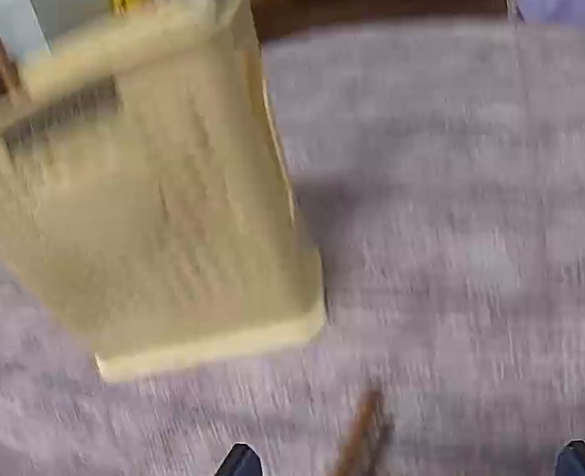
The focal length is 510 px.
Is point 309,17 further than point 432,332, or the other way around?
point 309,17

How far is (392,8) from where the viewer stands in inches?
25.08

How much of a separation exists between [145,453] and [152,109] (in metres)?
0.15

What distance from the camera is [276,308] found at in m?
0.23

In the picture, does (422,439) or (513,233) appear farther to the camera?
(513,233)

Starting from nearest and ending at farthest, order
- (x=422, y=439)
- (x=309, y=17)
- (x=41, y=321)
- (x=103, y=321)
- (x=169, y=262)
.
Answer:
(x=422, y=439), (x=169, y=262), (x=103, y=321), (x=41, y=321), (x=309, y=17)

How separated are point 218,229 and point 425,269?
4.39 inches

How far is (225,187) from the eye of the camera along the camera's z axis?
0.600ft

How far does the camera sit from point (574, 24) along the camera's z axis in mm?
555

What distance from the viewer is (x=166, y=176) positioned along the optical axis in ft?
0.58

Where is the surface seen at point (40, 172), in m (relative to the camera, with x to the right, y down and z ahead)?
(-0.094, -0.027, 0.171)

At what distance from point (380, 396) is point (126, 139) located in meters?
0.14

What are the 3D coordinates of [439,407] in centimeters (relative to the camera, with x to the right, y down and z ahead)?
(5.9, 6.9, 19.2)

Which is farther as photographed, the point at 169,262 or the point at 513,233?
the point at 513,233

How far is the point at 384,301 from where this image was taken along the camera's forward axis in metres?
0.24

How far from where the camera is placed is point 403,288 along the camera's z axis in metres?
0.24

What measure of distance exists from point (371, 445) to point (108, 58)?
0.17m

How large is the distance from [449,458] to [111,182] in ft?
0.54

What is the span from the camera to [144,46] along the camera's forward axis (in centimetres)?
14.3

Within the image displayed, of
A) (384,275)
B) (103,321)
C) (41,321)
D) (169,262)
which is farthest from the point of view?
(41,321)

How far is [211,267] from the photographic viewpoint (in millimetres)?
210

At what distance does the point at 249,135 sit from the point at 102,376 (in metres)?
0.17

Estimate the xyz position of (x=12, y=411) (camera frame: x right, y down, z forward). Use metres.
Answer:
(-0.180, 0.096, 0.268)
